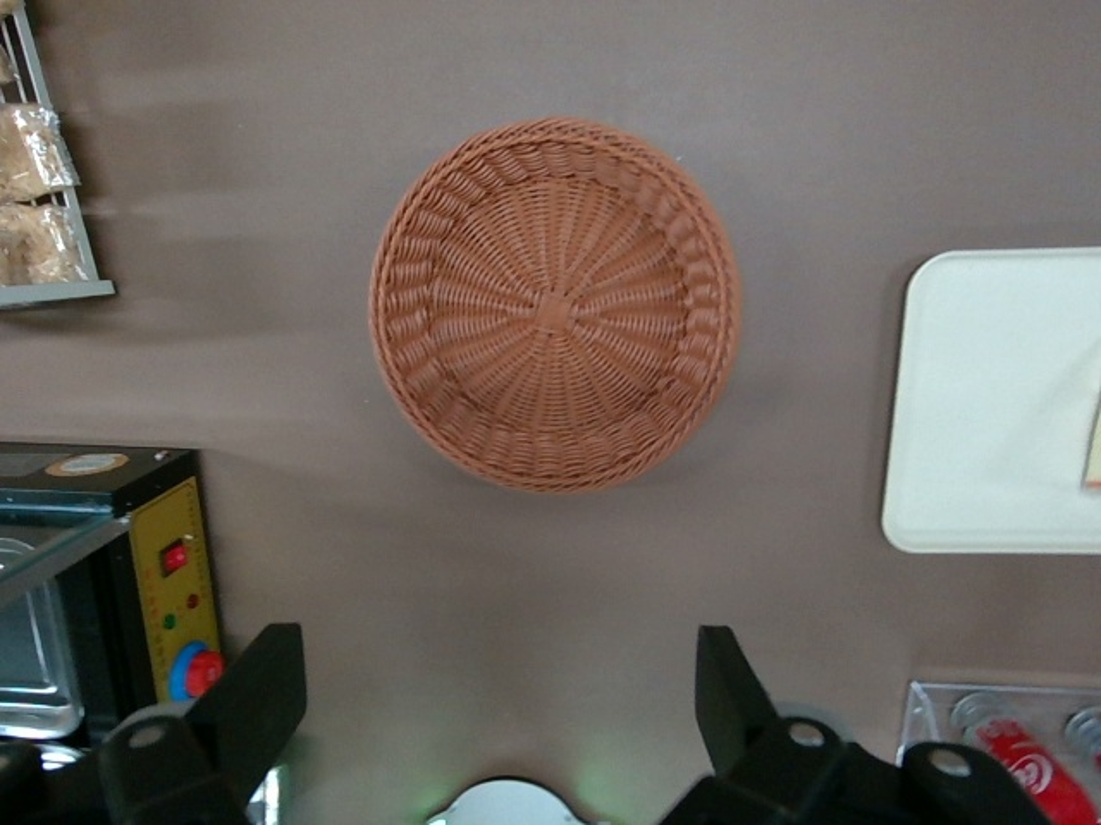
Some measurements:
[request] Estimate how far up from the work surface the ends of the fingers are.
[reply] I'd estimate 43.9 cm.
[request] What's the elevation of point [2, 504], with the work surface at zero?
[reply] It's 12.5 cm up.
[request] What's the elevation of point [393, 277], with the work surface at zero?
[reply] Its height is 5.0 cm.
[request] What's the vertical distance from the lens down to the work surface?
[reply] The camera is at 58.1 cm.
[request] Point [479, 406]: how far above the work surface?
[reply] Its height is 1.6 cm.
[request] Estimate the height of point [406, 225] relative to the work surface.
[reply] Its height is 5.4 cm.
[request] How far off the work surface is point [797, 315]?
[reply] Its height is 0.0 cm.
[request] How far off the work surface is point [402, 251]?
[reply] It's 4.7 cm up.
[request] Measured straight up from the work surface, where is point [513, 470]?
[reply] It's 5.0 cm up.
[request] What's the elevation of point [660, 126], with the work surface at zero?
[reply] Its height is 0.0 cm.
